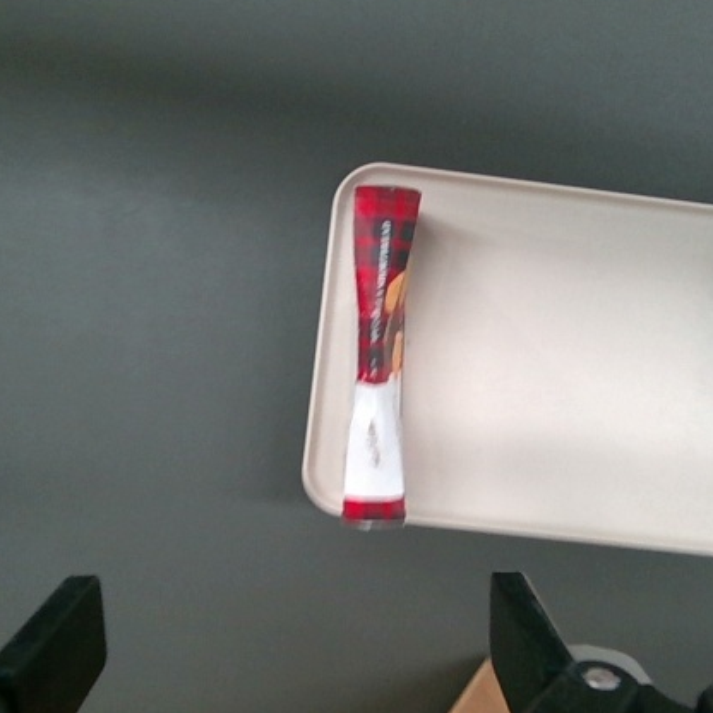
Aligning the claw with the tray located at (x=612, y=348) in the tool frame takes 22.2 centimeters right and 0.9 centimeters up.
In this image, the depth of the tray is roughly 50.8 centimeters.
